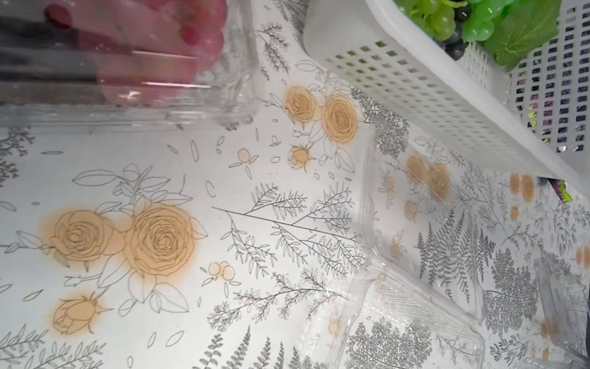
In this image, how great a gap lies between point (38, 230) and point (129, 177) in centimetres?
5.1

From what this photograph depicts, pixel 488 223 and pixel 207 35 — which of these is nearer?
pixel 207 35

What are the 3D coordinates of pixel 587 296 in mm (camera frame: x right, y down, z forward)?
(529, 193, 589)

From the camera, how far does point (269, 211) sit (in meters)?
0.24

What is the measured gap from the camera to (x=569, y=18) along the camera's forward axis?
1.293 feet

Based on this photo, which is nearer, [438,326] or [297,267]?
[297,267]

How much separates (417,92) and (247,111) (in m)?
0.13

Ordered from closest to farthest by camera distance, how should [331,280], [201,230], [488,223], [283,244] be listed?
[201,230]
[283,244]
[331,280]
[488,223]

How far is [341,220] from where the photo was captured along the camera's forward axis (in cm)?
27.7

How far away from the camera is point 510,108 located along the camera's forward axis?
402 mm

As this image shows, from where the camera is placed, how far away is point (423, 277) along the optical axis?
0.33 metres

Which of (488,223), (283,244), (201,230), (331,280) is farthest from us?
(488,223)

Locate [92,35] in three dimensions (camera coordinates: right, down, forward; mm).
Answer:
(-81, -55, 134)

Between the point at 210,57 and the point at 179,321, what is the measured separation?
5.68 inches

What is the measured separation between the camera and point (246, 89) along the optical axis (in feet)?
0.78

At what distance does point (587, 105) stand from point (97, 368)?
482 mm

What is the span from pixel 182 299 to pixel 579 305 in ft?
2.25

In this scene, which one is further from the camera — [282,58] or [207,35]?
[282,58]

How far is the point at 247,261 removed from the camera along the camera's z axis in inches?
8.85

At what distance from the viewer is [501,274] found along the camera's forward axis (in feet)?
1.38

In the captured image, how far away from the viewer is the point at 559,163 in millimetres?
275

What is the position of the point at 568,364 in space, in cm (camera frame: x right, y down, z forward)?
(44.8, 27.8, 52.1)

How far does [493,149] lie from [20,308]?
1.202 ft
